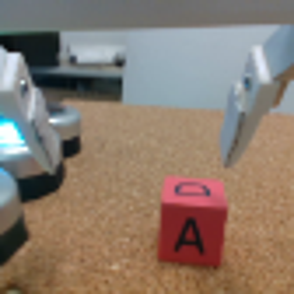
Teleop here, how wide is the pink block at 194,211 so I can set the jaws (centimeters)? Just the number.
2.9
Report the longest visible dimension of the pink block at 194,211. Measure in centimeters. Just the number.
4.2
